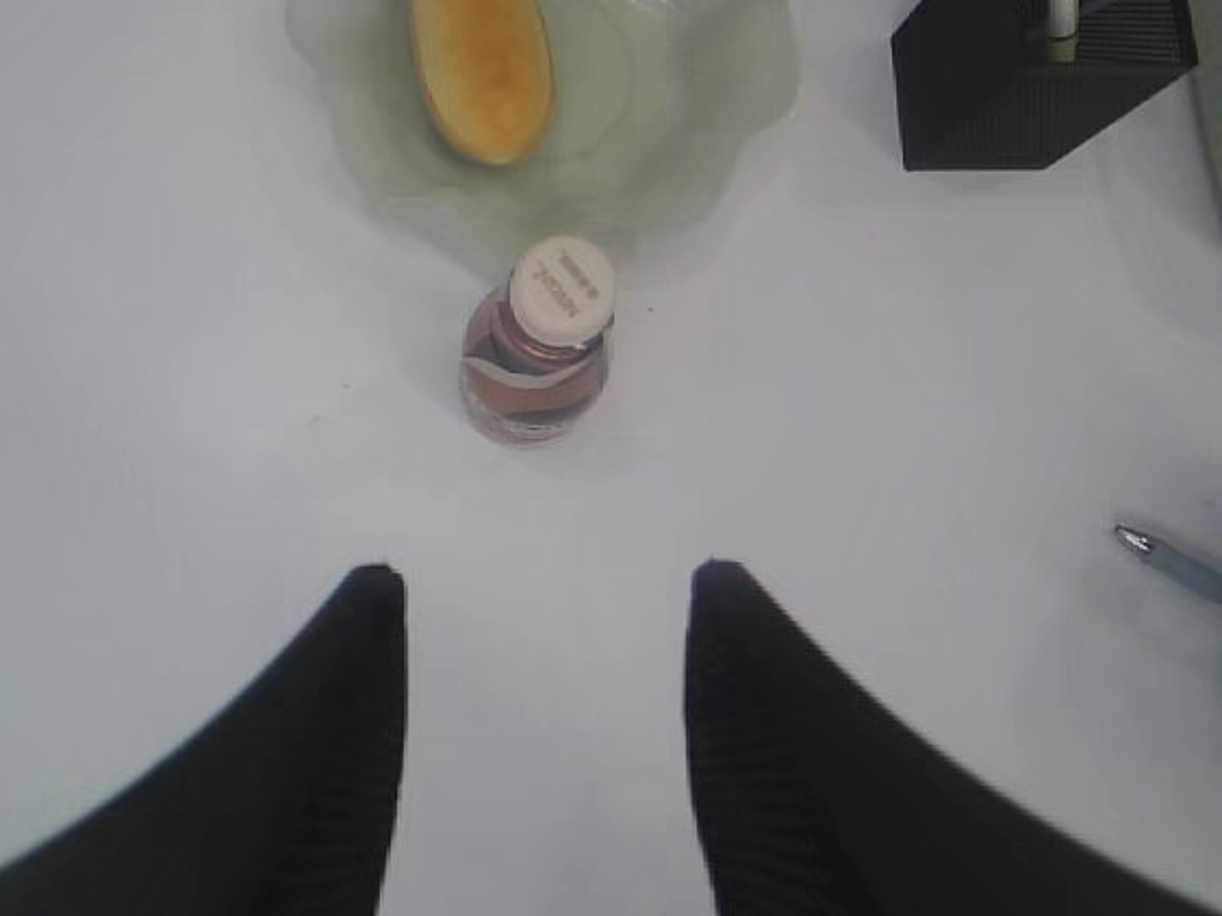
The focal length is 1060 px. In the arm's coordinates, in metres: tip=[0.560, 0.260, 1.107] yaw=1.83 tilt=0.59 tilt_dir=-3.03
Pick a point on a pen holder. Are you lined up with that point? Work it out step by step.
Pen holder: pixel (988, 103)
Going straight down, the gripper lands at: (452, 607)
Error right in the picture ≈ 0.214 m
Error up in the picture ≈ 0.208 m
Picture right, in the arm's axes = (cos(yaw), sin(yaw)) = (cos(1.83), sin(1.83)) = (-0.256, 0.967)
Picture up, in the arm's axes = (-sin(yaw), cos(yaw)) = (-0.967, -0.256)
Move = error right · picture right + error up · picture up = 0.214 · (-0.256, 0.967) + 0.208 · (-0.967, -0.256) = (-0.256, 0.154) m
Target = tip + move = (0.560, 0.260) + (-0.256, 0.154) = (0.304, 0.414) m
Distance to move = √((-0.256)² + 0.154²) = 0.299 m
Lined up (within 0.02 m)? 0.299 ≥ 0.02, so no
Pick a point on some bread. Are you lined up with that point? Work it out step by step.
Bread: pixel (476, 16)
Going straight down, the gripper lands at: (452, 607)
Error right in the picture ≈ 0.001 m
Error up in the picture ≈ 0.239 m
Picture right, in the arm's axes = (cos(yaw), sin(yaw)) = (cos(1.83), sin(1.83)) = (-0.256, 0.967)
Picture up, in the arm's axes = (-sin(yaw), cos(yaw)) = (-0.967, -0.256)
Move = error right · picture right + error up · picture up = 0.001 · (-0.256, 0.967) + 0.239 · (-0.967, -0.256) = (-0.231, -0.060) m
Target = tip + move = (0.560, 0.260) + (-0.231, -0.060) = (0.329, 0.200) m
Distance to move = √((-0.231)² + (-0.060)²) = 0.239 m
Lined up (within 0.02 m)? 0.239 ≥ 0.02, so no
